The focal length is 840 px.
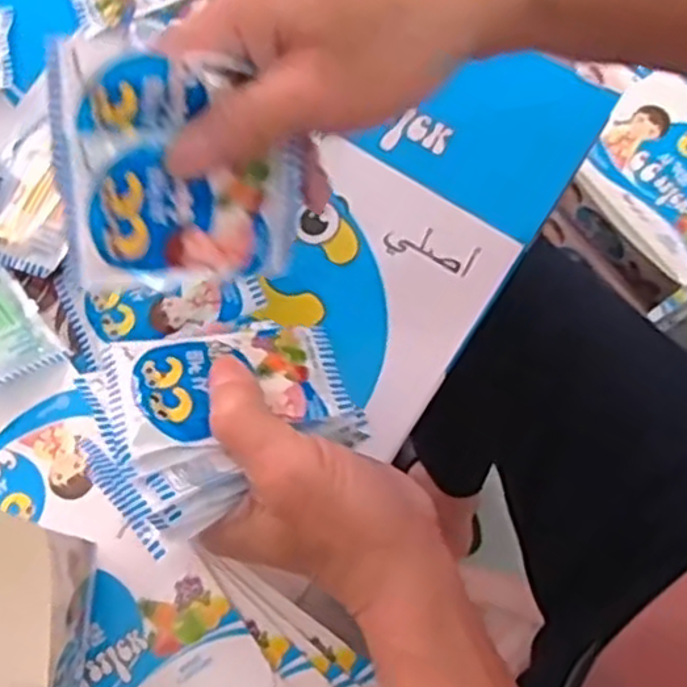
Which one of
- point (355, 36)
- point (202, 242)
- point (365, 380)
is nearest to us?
point (355, 36)

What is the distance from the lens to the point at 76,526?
393mm

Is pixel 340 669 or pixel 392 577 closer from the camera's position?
pixel 392 577

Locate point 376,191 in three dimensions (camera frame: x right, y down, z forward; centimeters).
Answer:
(1.6, -8.5, 50.1)

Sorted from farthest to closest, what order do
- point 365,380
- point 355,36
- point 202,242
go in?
point 365,380 > point 202,242 > point 355,36

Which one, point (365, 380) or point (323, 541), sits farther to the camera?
point (365, 380)

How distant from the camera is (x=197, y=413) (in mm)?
349

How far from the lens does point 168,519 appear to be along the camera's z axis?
1.073 feet

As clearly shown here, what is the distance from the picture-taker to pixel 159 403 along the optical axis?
346 mm

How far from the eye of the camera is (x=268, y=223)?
1.245 feet

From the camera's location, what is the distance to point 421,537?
0.34 m

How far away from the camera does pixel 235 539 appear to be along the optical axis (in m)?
0.34

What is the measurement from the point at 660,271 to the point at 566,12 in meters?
0.37

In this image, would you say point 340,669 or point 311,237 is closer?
point 340,669

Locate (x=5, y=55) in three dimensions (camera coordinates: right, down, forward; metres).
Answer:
(-0.200, -0.169, 0.491)

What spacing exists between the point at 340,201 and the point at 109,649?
0.910 feet

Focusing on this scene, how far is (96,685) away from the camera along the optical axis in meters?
0.37

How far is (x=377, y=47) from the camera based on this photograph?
324 mm

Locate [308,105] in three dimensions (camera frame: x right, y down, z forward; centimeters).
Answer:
(-1.5, -8.8, 32.7)

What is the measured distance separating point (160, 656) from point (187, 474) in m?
0.11

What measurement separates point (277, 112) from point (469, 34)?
0.245 feet

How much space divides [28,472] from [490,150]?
1.056 feet

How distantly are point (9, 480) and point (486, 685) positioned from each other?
243mm
